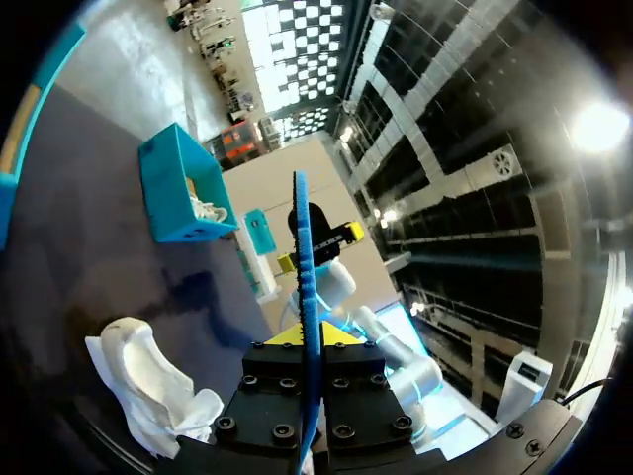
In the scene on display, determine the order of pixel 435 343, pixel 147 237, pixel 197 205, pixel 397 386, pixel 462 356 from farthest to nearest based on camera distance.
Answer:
pixel 435 343, pixel 462 356, pixel 197 205, pixel 397 386, pixel 147 237

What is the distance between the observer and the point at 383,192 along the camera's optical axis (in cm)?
677.6

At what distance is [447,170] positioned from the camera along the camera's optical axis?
400.0 cm

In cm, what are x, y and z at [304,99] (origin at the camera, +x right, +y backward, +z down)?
(-40.1, -664.4, -545.3)

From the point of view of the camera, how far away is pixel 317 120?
7.253 meters

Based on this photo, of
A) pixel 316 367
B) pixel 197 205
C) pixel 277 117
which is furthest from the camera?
pixel 277 117

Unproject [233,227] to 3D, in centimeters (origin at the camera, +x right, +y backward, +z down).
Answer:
(-29.0, -71.2, -5.5)

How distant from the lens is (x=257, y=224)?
181.5 cm

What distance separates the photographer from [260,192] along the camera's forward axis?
8.372ft

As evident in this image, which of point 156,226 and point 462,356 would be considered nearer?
point 156,226

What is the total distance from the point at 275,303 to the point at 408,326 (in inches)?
56.98

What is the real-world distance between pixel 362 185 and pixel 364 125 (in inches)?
87.34

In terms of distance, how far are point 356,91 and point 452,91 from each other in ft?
12.344

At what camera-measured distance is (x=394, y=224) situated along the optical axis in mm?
6814

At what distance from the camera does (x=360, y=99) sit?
5779 mm

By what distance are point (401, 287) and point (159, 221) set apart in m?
7.830

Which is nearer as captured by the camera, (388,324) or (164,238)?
(164,238)

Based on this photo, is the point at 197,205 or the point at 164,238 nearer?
the point at 164,238

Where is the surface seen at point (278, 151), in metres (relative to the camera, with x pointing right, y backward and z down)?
(-0.502, -2.682, -1.253)

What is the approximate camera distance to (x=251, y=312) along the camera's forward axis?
0.931 m

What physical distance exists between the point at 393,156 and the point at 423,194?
1.617 meters

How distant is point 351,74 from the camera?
17.729ft

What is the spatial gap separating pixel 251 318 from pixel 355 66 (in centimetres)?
757.4
